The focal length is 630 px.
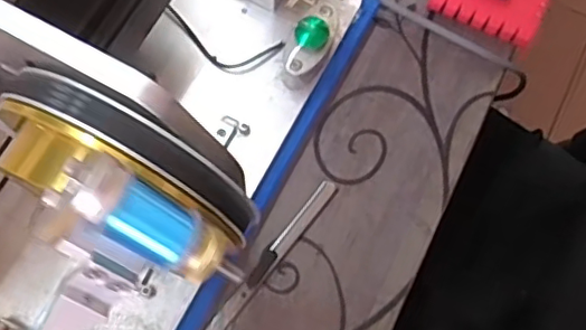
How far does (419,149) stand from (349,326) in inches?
5.33

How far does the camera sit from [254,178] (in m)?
0.42

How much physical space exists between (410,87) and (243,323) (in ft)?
0.68

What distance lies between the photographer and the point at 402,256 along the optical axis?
0.43 metres

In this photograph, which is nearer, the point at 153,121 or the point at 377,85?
the point at 153,121

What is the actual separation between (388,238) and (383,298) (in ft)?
0.13

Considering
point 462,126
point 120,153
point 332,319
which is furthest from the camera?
point 462,126

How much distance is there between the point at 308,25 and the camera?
417mm

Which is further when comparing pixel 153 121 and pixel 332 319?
pixel 332 319

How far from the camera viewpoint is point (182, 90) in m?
0.43

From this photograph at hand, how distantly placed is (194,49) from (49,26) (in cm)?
21.2

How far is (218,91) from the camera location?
0.43m

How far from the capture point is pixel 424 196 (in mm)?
445

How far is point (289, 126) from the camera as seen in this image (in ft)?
1.40

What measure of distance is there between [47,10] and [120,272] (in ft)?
0.67

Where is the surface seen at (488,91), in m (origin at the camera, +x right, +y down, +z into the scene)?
(0.145, -0.055, 0.472)

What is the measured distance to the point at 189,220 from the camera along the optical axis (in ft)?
0.74

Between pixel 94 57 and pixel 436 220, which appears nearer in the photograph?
pixel 94 57

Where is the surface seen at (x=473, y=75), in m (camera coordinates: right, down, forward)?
(0.136, -0.067, 0.478)

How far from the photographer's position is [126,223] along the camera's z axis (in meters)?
0.21

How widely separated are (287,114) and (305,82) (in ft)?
0.08

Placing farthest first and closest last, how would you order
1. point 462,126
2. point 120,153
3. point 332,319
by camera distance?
point 462,126 → point 332,319 → point 120,153

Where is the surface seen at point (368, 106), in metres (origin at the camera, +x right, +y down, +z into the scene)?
(0.055, -0.042, 0.461)
